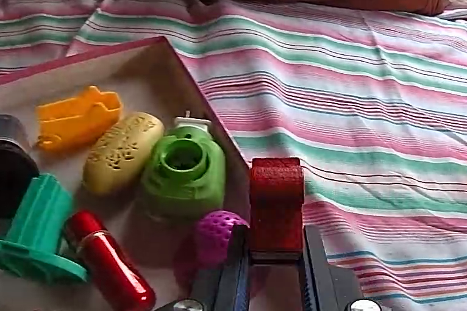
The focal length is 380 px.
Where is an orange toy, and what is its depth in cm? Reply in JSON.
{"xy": [79, 117], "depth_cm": 25.2}
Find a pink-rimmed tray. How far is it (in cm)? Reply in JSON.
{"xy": [178, 72], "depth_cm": 31.4}
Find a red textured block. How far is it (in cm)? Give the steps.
Location: (276, 207)
Edges: (276, 262), (277, 158)
Size in the image = √((277 - 276)² + (262 - 158)²) = 104 px
Physical size ≈ 3.4 cm
Distance from the camera = focal length · physical size / size in the image = 380 · 3.4 / 104 = 12.4 cm
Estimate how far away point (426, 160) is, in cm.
32.5
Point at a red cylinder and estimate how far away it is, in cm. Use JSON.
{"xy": [111, 264], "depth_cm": 18.3}
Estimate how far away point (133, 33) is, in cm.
38.5
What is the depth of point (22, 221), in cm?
17.6
